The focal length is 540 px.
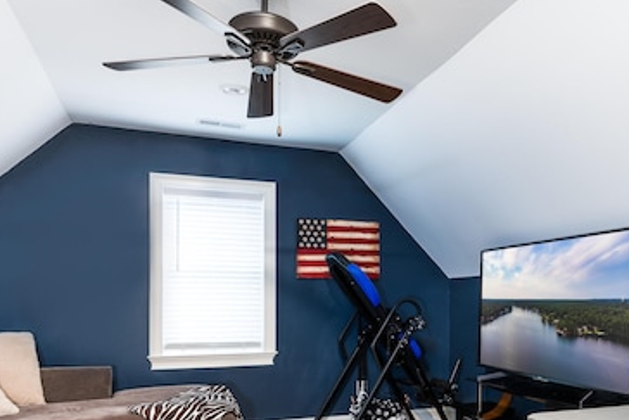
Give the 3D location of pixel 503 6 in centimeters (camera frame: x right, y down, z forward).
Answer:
(90, -95, 257)

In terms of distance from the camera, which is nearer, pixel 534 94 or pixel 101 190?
pixel 534 94

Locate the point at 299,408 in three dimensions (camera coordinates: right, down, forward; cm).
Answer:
(-13, 180, 478)

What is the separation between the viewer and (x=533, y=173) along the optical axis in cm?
330

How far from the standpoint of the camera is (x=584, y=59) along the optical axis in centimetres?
244

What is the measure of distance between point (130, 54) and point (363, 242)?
260 centimetres

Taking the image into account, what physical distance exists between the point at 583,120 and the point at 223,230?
3144 mm

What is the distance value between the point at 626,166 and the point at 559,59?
2.21 ft

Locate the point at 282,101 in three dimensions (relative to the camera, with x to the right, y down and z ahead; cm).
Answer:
(-20, -74, 392)

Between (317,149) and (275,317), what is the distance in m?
1.59

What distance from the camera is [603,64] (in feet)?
7.85

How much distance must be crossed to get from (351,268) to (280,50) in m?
2.06

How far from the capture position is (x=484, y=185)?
12.4ft

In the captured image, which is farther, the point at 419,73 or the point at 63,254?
the point at 63,254

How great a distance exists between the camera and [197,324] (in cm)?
474

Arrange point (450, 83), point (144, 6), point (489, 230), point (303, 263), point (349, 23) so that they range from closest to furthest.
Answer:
1. point (349, 23)
2. point (144, 6)
3. point (450, 83)
4. point (489, 230)
5. point (303, 263)

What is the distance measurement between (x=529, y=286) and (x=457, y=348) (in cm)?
190

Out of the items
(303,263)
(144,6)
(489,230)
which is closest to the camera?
(144,6)

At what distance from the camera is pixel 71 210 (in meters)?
4.62

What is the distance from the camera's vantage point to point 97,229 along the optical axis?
4.66 meters

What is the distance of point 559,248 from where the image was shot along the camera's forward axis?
10.4 feet

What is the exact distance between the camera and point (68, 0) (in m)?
2.83
